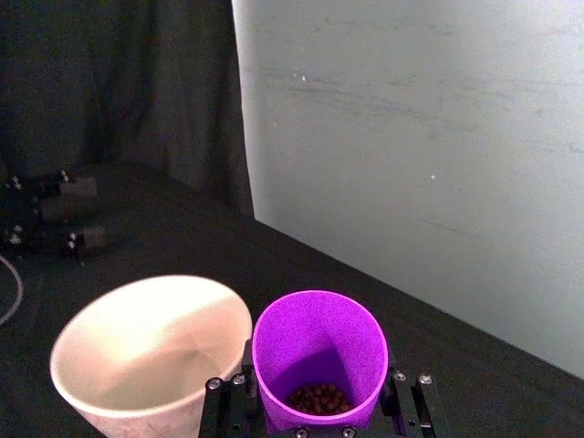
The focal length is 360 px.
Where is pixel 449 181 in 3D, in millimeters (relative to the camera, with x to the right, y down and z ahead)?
(285, -69, 646)

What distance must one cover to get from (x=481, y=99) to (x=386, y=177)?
22.2 cm

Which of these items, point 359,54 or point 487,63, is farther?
point 359,54

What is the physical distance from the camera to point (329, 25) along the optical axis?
710mm

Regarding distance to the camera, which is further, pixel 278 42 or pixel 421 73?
pixel 278 42

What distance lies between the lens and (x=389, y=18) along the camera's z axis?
0.628m

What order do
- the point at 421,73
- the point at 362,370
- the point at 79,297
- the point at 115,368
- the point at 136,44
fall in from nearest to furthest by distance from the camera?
the point at 362,370
the point at 115,368
the point at 79,297
the point at 421,73
the point at 136,44

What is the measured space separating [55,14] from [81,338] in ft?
2.294

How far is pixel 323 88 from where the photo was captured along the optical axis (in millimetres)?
766

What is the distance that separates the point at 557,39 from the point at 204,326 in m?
0.582

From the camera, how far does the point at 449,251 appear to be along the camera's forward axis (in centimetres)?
68.9

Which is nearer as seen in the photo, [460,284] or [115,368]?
[115,368]

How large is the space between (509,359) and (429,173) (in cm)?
39.7

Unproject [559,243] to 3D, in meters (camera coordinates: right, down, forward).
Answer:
(0.423, 0.037, 0.560)

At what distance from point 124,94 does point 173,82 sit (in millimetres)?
110

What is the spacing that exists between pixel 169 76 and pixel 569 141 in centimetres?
76.2

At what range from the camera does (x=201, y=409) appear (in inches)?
8.75

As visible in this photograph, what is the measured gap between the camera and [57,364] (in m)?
0.231

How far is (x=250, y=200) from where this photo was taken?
3.038 ft

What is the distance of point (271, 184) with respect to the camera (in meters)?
0.977

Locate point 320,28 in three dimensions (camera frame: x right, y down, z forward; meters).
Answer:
(0.060, -0.389, 0.727)

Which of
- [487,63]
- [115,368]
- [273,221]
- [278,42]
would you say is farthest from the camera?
[273,221]

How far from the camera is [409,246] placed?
745mm
